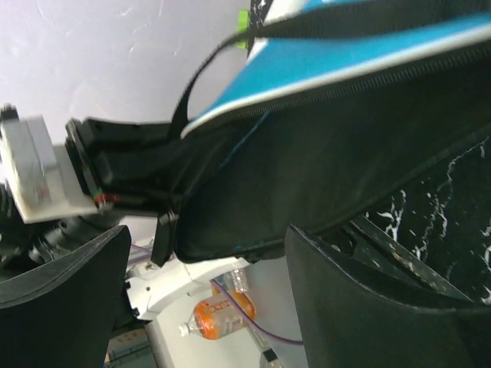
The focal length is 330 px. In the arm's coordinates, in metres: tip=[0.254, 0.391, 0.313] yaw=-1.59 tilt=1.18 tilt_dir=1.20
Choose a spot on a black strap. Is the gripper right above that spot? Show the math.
Black strap: pixel (367, 18)
Going straight down, the gripper lands: right of the picture
Offset right in the picture ≈ -0.036 m
Offset up in the picture ≈ 0.081 m
Picture right, in the arm's axes = (cos(yaw), sin(yaw)) = (cos(-1.59), sin(-1.59)) = (-0.019, -1.000)
Picture up, in the arm's axes = (-sin(yaw), cos(yaw)) = (1.000, -0.019)
Move = offset right × picture right + offset up × picture up = -0.036 × (-0.019, -1.000) + 0.081 × (1.000, -0.019) = (0.082, 0.034) m
Goal = tip + move = (0.254, 0.391) + (0.082, 0.034) = (0.336, 0.425) m
Distance to move = √(0.082² + 0.034²) = 0.089 m
Lined up (within 0.02 m)? 0.089 ≥ 0.02, so no
